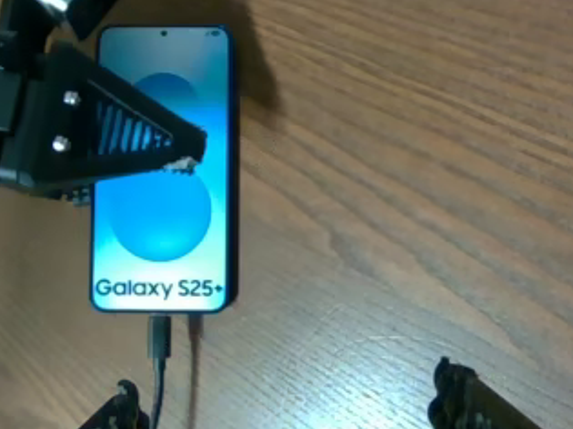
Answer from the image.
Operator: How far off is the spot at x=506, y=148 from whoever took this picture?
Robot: about 257 mm
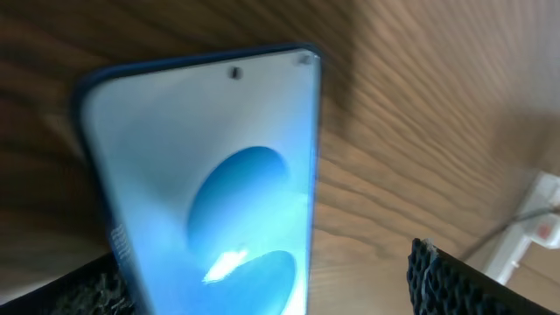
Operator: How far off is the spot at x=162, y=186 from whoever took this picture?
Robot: about 80 mm
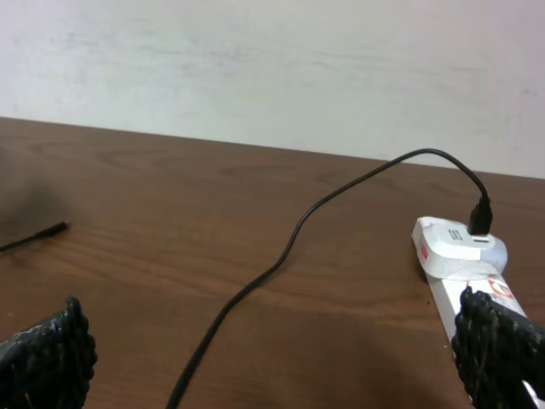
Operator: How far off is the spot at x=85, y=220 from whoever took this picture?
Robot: about 410 mm
